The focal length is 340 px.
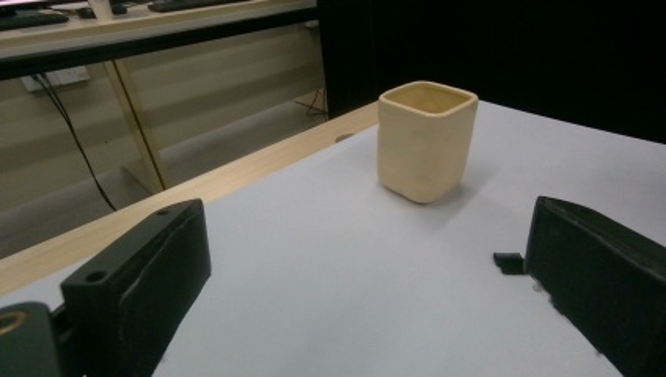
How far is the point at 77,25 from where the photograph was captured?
3.614 ft

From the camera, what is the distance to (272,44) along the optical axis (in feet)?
5.254

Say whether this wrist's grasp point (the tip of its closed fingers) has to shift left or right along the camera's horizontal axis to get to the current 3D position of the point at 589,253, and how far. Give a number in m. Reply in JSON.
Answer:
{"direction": "right", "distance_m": 0.046}

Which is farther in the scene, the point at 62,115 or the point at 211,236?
the point at 62,115

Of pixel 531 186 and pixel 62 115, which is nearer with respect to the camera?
pixel 531 186

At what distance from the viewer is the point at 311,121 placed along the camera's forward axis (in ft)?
6.602

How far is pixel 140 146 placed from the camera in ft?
4.417

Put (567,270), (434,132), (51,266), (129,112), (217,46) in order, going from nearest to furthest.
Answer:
(567,270) → (434,132) → (51,266) → (129,112) → (217,46)

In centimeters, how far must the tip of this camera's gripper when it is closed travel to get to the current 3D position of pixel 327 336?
17.8

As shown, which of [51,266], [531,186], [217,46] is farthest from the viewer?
[217,46]

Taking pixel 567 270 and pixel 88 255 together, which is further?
pixel 88 255

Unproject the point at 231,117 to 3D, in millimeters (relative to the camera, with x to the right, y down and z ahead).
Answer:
(-477, -336, 1595)

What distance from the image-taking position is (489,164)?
44.8 cm

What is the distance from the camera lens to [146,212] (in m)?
0.421

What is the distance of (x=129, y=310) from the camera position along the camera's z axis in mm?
58

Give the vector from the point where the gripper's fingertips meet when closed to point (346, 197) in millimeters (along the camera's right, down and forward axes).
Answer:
(5, 2, 288)

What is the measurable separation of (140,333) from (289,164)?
1.459 feet

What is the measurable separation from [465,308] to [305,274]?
13.7 cm

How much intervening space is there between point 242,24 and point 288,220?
92.2cm

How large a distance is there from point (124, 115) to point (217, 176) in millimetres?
1030

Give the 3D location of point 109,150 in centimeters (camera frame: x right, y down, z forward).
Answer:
(-84.0, -14.5, 126.7)

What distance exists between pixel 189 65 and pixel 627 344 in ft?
5.079

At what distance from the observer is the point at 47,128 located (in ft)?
3.612

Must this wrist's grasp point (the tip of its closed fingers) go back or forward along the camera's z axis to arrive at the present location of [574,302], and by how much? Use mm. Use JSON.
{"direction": "back", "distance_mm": 36}

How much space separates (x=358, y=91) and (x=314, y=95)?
80.7 cm

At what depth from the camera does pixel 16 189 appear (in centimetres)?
110.7

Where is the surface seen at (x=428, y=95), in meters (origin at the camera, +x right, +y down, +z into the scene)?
(0.109, -0.108, 0.393)
